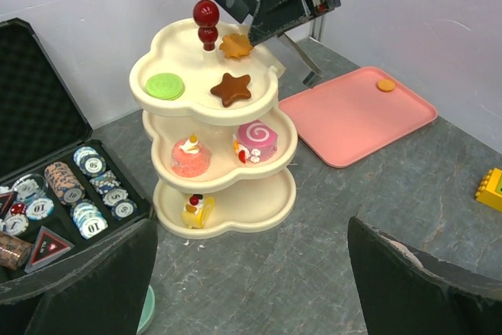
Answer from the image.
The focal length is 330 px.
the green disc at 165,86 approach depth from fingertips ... 261 mm.
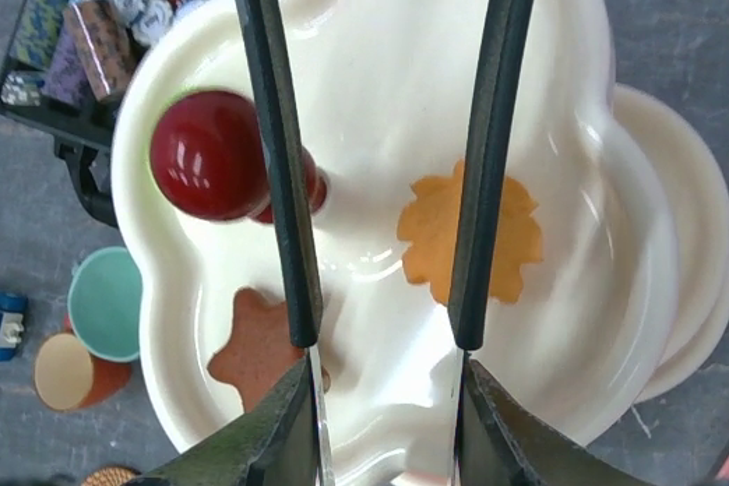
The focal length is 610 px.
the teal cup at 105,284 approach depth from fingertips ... 240 mm.
